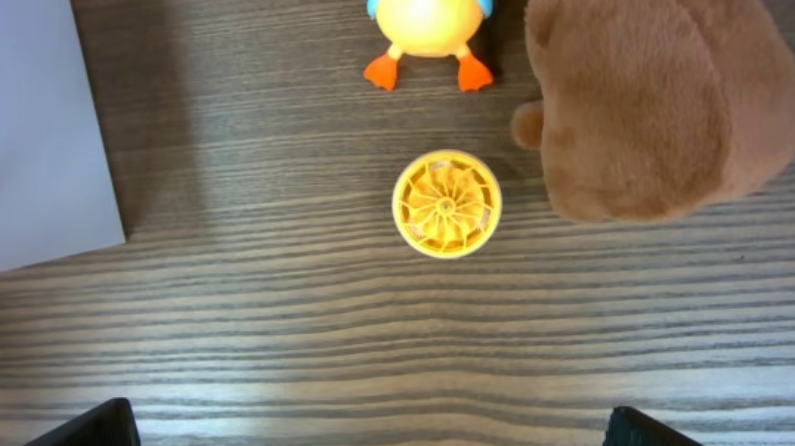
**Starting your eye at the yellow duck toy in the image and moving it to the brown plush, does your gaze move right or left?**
Right.

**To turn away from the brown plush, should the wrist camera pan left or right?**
Left.

